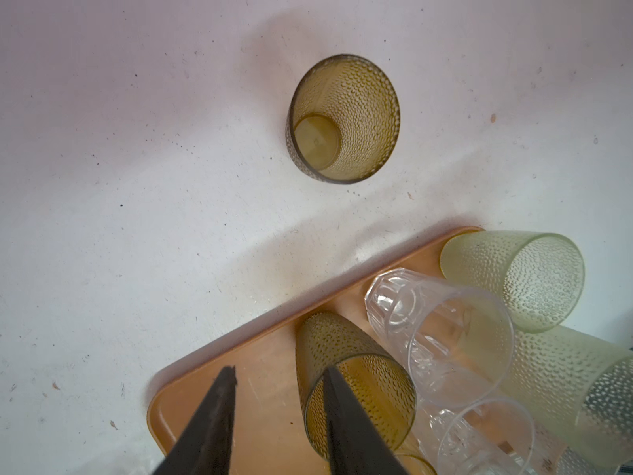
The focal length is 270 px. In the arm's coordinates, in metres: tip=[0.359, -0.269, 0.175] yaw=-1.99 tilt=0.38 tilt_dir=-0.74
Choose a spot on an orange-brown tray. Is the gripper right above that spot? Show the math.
Orange-brown tray: at (270, 442)
Going straight down, the gripper lands at: (254, 272)
Gap right in the image ≈ 0.015 m
Gap up in the image ≈ -0.174 m
Image right, in the arm's axes = (cos(yaw), sin(yaw)) = (cos(-1.99), sin(-1.99)) = (-0.407, -0.913)
Image up, in the arm's axes = (-sin(yaw), cos(yaw)) = (0.913, -0.407)
Move = gap right × image right + gap up × image up = 0.015 × (-0.407, -0.913) + (-0.174) × (0.913, -0.407) = (-0.165, 0.057) m
Target = tip + move = (0.359, -0.269) + (-0.165, 0.057) = (0.194, -0.212) m
Length of the move = √((-0.165)² + 0.057²) = 0.175 m
Lined up (within 0.02 m)? 0.175 ≥ 0.02, so no
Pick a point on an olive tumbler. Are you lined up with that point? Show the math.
Olive tumbler: at (338, 131)
Going straight down, the gripper lands at: (254, 272)
Gap right in the image ≈ 0.077 m
Gap up in the image ≈ 0.121 m
Image right, in the arm's axes = (cos(yaw), sin(yaw)) = (cos(-1.99), sin(-1.99)) = (-0.407, -0.913)
Image up, in the arm's axes = (-sin(yaw), cos(yaw)) = (0.913, -0.407)
Move = gap right × image right + gap up × image up = 0.077 × (-0.407, -0.913) + 0.121 × (0.913, -0.407) = (0.079, -0.120) m
Target = tip + move = (0.359, -0.269) + (0.079, -0.120) = (0.438, -0.389) m
Length of the move = √(0.079² + (-0.120)²) = 0.144 m
Lined up (within 0.02 m)? 0.144 ≥ 0.02, so no
